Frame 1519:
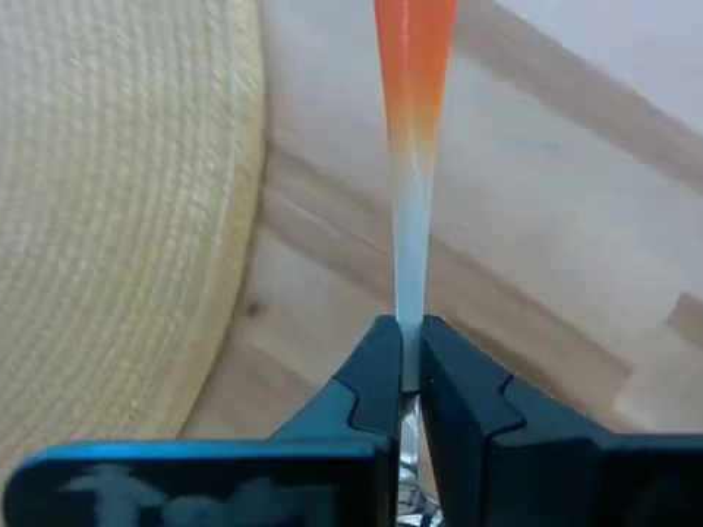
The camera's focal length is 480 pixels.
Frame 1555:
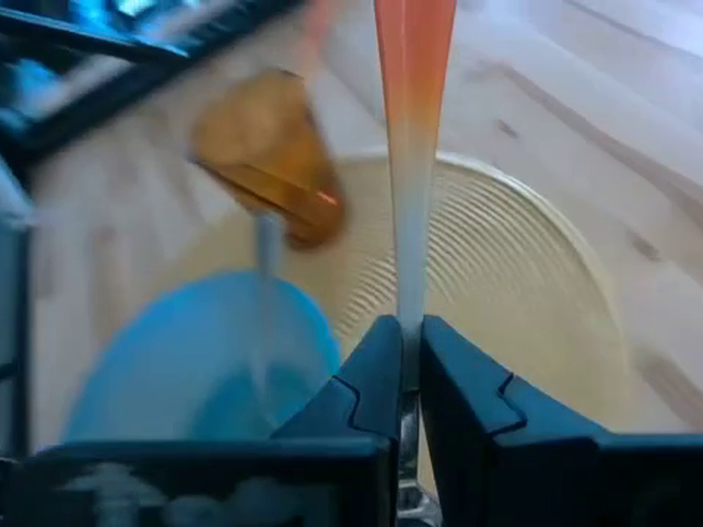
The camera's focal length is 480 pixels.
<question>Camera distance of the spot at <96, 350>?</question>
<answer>I'd say 40.0 cm.</answer>
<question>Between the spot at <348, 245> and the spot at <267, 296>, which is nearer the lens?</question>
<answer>The spot at <267, 296> is in front.</answer>
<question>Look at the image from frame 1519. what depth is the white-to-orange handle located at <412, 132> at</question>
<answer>That's 9.1 cm.</answer>
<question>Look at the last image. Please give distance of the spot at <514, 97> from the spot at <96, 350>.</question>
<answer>Around 40.6 cm.</answer>
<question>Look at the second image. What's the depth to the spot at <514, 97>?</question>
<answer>Maybe 39.2 cm.</answer>
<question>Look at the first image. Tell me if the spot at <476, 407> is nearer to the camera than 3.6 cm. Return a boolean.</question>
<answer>False</answer>
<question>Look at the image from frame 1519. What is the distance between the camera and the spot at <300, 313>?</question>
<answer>About 14.5 cm from the camera.</answer>
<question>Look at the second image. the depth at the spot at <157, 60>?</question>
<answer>It's roughly 57.6 cm from the lens.</answer>
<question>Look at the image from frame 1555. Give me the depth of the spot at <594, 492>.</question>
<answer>Looks like 3.9 cm.</answer>
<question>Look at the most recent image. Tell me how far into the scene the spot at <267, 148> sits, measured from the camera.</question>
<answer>The spot at <267, 148> sits about 28.3 cm away.</answer>
